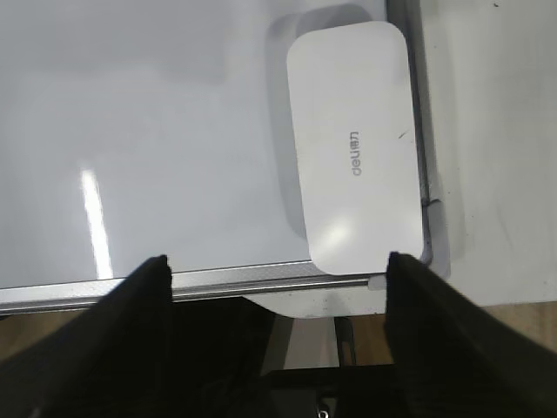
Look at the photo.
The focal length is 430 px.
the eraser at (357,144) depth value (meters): 0.220
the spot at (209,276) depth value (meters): 0.273
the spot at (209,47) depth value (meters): 0.254
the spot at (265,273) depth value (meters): 0.266
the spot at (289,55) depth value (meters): 0.225
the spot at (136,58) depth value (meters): 0.261
